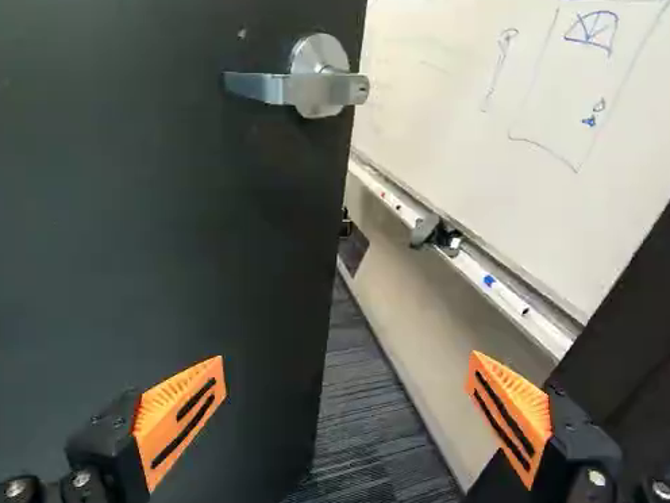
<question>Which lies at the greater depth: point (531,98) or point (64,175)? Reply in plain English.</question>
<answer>Point (531,98).</answer>
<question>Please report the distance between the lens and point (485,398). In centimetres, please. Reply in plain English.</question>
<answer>It's 15.5 centimetres away.</answer>
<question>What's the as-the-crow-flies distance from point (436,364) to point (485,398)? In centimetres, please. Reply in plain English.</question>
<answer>roughly 102.2 centimetres</answer>
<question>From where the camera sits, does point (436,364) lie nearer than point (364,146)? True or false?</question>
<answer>True.</answer>
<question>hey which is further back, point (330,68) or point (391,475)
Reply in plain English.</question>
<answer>It's point (391,475).</answer>
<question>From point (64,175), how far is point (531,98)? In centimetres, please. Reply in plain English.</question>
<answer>roughly 72.0 centimetres</answer>
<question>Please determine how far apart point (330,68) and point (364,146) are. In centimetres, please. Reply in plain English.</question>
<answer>It comes to 104.0 centimetres.</answer>
